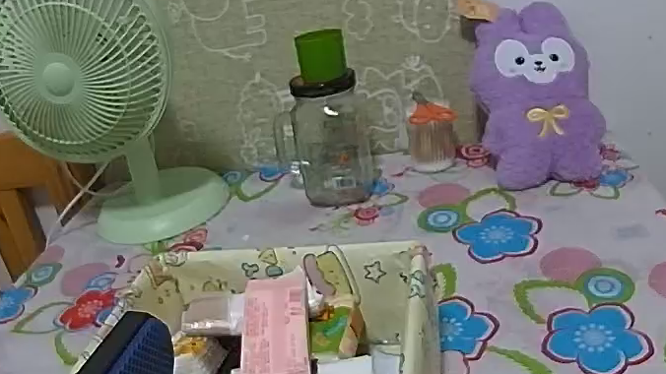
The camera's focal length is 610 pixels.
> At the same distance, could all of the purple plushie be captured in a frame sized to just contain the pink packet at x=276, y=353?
No
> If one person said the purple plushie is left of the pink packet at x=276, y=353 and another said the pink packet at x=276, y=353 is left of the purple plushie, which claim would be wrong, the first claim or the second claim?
The first claim
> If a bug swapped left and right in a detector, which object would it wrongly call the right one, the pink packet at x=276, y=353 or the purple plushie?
The pink packet
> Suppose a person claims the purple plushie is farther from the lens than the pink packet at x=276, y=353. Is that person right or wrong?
Right
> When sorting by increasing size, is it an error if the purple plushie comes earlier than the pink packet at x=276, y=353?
Yes
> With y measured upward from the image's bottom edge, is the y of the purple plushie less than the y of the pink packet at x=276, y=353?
No
